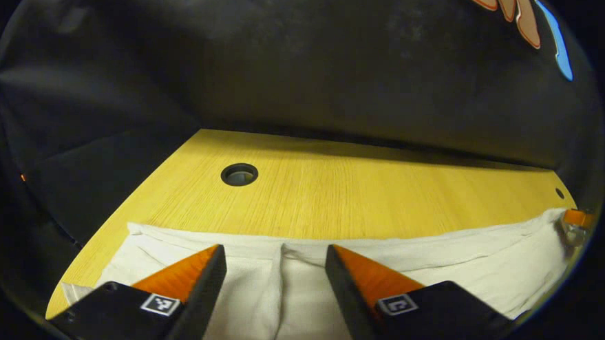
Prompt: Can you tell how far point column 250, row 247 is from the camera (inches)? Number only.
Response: 8.0

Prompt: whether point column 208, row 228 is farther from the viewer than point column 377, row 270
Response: yes

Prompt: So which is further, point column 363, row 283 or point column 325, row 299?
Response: point column 325, row 299

